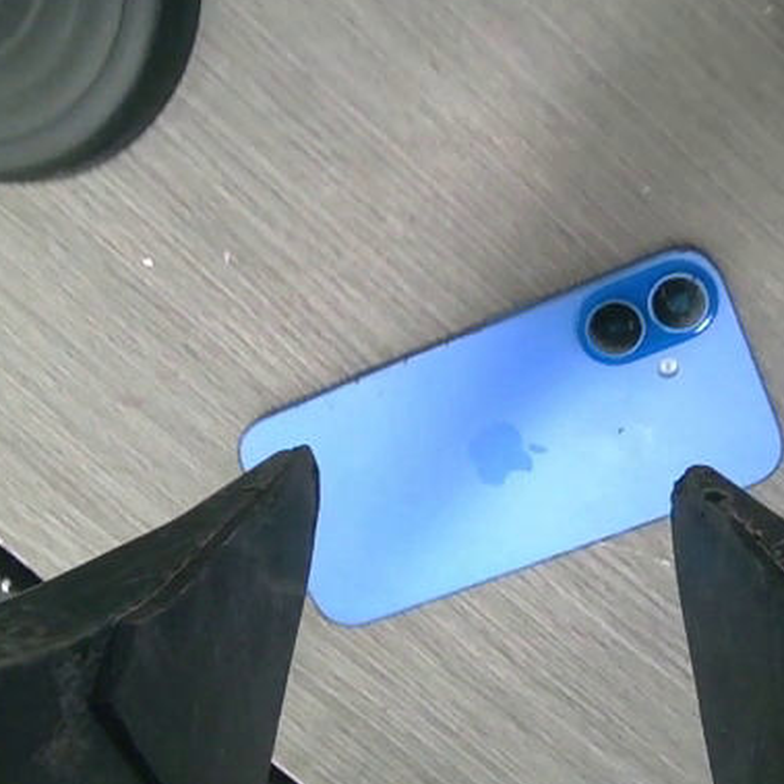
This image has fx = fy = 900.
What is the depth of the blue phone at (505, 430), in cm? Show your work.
Real size ≈ 7.0 cm
Edges: (467, 333), (556, 555)
Apparent size = sqrt((556 - 467)^2 + (555 - 333)^2) = 239 px
Distance from the camera = focal length * real size / apparent size = 900 * 7.0 / 239 = 26.4 cm
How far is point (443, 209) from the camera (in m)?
0.244
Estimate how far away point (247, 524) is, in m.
0.109
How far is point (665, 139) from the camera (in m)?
0.235
